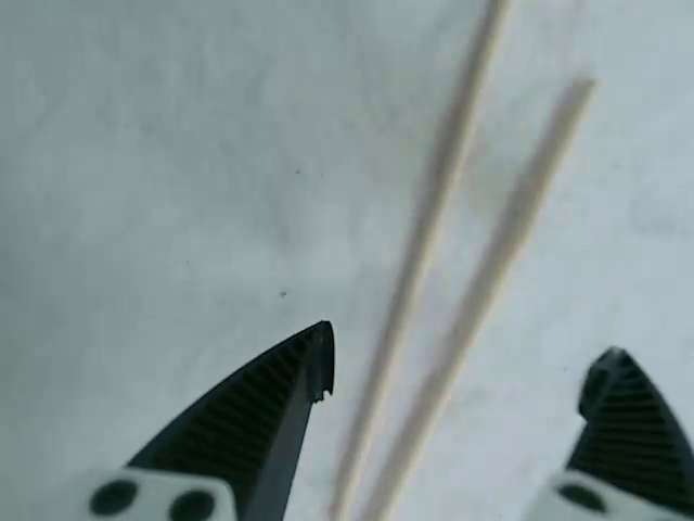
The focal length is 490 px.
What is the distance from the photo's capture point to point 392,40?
153mm

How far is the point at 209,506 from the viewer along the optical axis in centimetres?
7.4

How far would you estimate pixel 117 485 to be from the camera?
75mm

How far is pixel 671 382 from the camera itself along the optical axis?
192 mm

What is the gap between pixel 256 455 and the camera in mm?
86

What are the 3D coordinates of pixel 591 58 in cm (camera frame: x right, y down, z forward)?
(7.9, -6.1, 15.6)

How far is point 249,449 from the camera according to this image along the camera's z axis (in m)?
0.09

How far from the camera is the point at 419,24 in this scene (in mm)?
151

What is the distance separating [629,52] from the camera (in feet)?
0.51

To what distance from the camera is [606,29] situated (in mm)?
152
